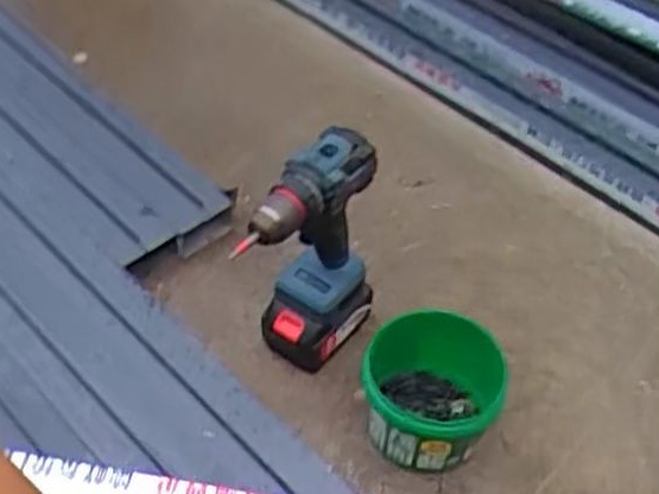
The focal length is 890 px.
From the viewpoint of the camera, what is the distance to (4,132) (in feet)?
3.557

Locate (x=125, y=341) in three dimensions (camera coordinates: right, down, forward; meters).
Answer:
(-0.209, 0.096, 0.907)

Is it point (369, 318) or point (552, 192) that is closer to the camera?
point (369, 318)

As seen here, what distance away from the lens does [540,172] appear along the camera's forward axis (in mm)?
1132

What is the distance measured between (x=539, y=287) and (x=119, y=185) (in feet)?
1.633

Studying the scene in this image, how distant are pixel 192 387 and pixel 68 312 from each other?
0.527 feet

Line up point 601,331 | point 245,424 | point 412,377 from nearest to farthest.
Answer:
point 245,424 < point 412,377 < point 601,331

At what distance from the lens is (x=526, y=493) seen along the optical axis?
0.849 meters

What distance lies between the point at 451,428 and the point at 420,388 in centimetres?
12.1

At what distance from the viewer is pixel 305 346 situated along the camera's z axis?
3.060ft

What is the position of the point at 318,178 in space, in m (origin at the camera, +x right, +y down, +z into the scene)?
(-0.010, -0.061, 0.793)

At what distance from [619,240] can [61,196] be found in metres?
0.662

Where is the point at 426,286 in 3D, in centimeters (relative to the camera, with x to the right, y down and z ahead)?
(11.3, 4.6, 104.0)

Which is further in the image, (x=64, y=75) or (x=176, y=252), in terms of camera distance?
(x=64, y=75)

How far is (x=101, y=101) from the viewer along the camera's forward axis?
1.122 meters

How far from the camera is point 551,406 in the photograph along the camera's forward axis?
37.77 inches

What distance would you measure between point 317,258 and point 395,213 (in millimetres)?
260

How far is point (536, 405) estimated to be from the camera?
95.4 centimetres

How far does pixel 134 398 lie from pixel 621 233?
0.596 m

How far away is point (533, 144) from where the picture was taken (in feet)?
3.850

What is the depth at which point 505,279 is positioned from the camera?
103.8cm

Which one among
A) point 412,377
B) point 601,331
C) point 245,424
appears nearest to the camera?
point 245,424
